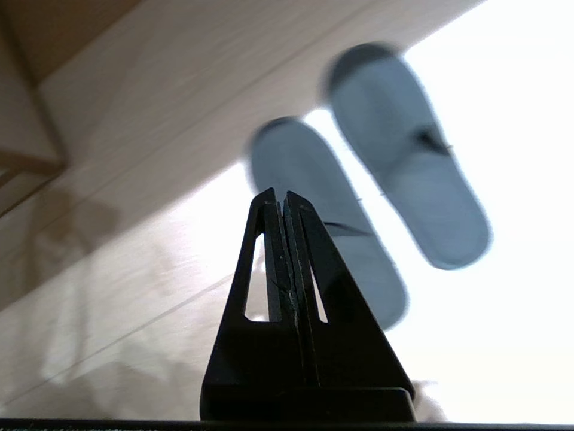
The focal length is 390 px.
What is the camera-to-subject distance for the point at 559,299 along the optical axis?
17.05 inches

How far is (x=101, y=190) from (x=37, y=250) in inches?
5.45

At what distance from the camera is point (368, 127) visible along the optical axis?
1.496 ft

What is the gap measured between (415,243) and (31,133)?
509 millimetres

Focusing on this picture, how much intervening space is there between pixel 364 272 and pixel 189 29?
1.285ft

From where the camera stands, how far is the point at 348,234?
457 millimetres

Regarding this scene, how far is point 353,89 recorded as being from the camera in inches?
17.97

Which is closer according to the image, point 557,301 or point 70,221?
point 557,301

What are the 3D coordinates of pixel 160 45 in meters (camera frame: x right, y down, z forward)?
(-0.175, -0.236, 0.521)

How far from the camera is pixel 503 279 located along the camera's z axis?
0.442m

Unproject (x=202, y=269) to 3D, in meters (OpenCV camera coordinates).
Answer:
(-0.111, 0.070, 0.497)

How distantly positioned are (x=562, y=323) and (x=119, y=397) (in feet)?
1.767

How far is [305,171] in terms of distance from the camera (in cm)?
46.0

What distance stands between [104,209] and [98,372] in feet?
0.746

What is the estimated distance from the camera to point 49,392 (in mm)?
523

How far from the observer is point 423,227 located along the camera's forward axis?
1.466ft

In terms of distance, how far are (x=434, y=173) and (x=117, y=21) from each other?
475 millimetres

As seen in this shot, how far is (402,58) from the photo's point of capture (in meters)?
0.470

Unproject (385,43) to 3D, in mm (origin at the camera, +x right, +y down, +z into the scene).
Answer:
(117, -206, 473)

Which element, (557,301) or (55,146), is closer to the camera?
(557,301)
